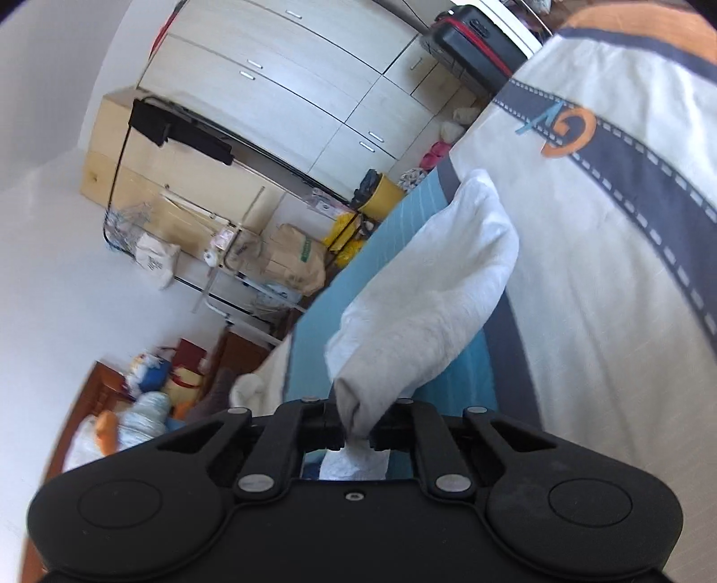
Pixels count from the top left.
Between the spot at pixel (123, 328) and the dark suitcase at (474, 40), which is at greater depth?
the spot at pixel (123, 328)

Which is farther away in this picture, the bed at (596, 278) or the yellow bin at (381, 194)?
the yellow bin

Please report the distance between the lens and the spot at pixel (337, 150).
5.6 ft

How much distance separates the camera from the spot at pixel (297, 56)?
4.5 ft

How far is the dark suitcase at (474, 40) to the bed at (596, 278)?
3.4 ft

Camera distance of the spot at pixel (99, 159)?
5.3 ft

